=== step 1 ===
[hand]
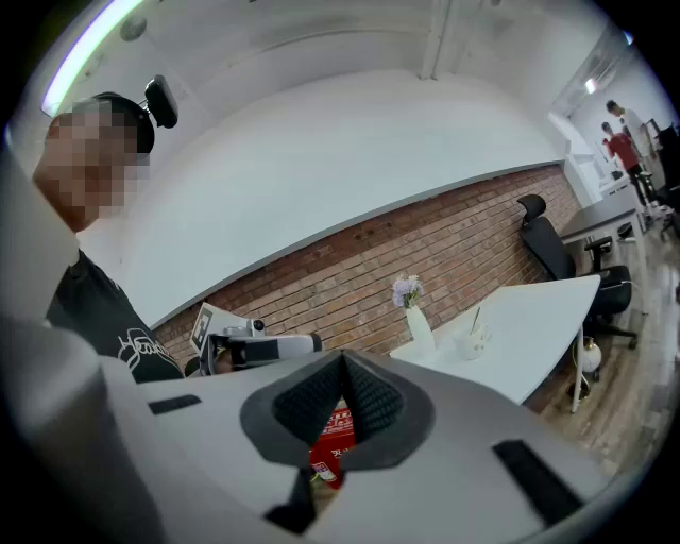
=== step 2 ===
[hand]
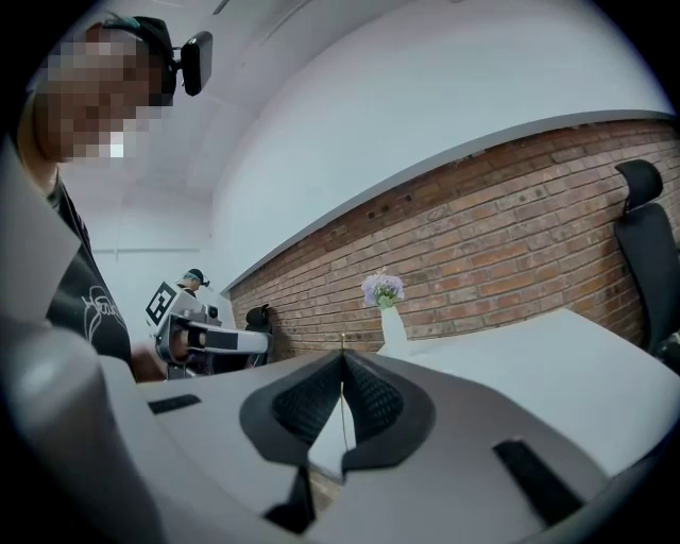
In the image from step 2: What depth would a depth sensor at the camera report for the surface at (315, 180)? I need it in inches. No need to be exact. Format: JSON {"answer_in": 32}
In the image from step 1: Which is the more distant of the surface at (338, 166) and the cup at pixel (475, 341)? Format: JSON {"answer": "surface at (338, 166)"}
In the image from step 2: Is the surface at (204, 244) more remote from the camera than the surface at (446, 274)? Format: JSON {"answer": true}
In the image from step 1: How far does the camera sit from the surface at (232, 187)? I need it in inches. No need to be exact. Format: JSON {"answer_in": 34}
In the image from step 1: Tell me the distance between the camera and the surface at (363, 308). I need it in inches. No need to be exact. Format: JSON {"answer_in": 33}
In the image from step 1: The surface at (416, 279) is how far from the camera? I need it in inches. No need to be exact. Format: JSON {"answer_in": 21}
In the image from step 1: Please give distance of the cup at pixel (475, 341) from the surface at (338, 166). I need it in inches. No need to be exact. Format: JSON {"answer_in": 40}
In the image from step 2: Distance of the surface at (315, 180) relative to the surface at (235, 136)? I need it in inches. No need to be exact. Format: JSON {"answer_in": 77}
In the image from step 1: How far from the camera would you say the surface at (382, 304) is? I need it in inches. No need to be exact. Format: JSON {"answer_in": 32}
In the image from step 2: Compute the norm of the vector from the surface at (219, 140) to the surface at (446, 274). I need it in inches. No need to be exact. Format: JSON {"answer_in": 113}
